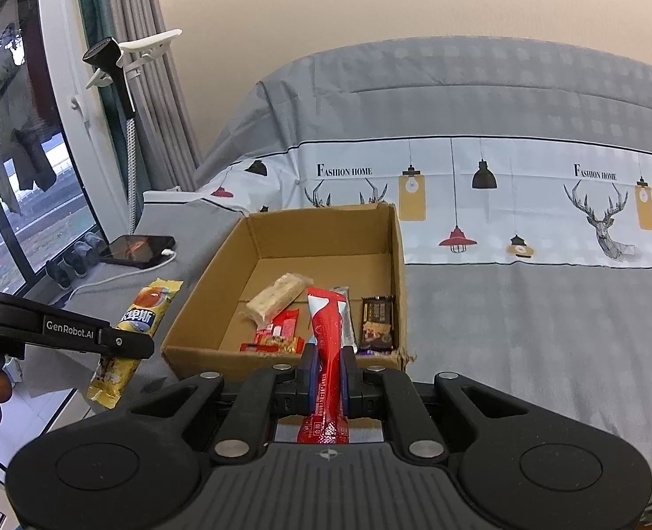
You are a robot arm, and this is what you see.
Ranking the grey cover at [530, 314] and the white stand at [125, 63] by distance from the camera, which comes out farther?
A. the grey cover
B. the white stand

B.

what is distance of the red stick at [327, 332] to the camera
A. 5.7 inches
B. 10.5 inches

A.

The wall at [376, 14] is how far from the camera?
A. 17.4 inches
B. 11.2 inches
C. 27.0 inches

C.

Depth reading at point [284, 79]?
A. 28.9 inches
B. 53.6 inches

A.

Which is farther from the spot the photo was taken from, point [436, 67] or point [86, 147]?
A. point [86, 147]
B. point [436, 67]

A.

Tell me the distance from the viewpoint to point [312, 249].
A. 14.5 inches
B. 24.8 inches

B.

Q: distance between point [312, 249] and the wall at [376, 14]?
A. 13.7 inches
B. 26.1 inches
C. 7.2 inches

B.

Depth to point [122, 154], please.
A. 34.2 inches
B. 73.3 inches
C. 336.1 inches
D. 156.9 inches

A.

